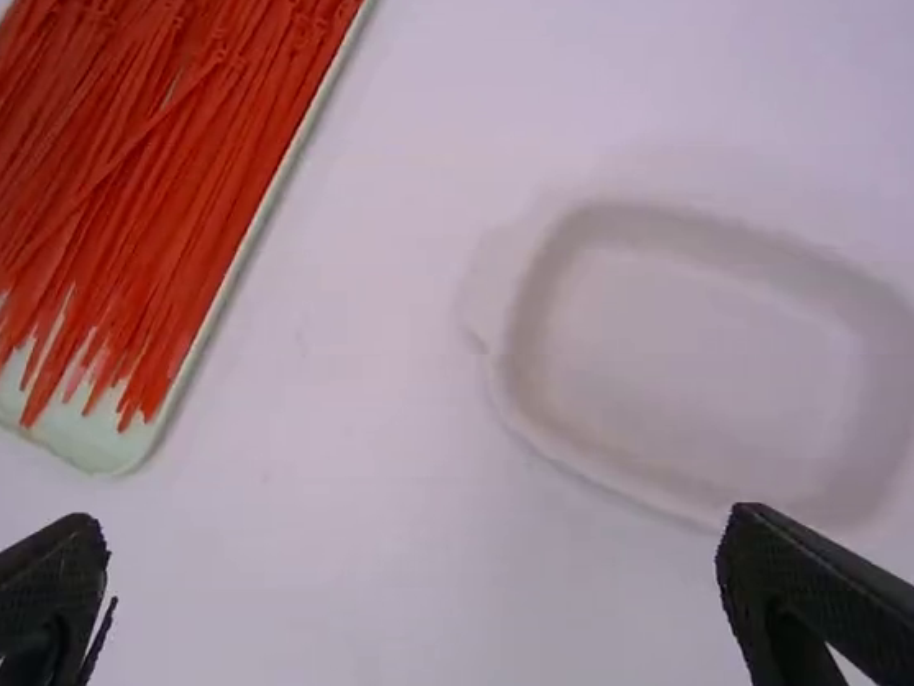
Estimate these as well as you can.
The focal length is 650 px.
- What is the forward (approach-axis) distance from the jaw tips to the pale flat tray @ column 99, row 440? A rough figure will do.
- The pale flat tray @ column 99, row 440: 23cm.
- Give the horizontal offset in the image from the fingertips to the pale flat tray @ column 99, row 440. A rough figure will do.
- Maybe 18cm left.
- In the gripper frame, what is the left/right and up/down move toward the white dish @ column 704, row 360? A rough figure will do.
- Move the gripper 15cm right and 10cm down.
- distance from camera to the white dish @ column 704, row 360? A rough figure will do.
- It's about 33cm away.
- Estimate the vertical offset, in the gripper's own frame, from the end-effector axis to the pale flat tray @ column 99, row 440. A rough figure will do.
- Go 16cm down.
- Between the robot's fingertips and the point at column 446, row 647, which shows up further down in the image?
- The point at column 446, row 647 is further down in the image.
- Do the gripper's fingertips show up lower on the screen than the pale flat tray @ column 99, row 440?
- Yes.
